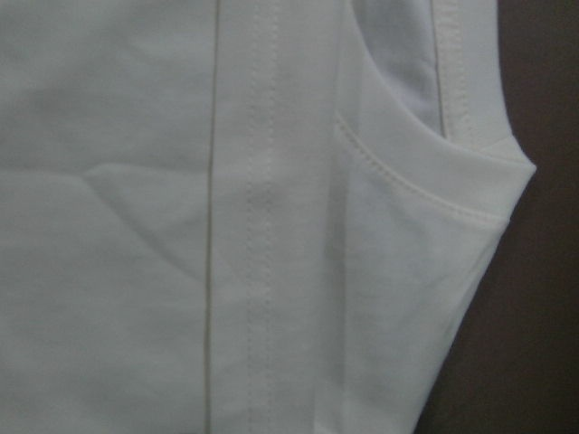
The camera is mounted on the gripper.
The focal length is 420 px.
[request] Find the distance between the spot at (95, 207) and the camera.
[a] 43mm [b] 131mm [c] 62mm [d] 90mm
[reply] b
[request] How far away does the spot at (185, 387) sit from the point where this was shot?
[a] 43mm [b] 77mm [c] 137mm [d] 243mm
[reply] c
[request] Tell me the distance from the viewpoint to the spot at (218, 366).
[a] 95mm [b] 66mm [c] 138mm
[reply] c
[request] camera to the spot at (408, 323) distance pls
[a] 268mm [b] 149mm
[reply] b
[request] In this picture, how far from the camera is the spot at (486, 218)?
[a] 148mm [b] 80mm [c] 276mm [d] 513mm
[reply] a
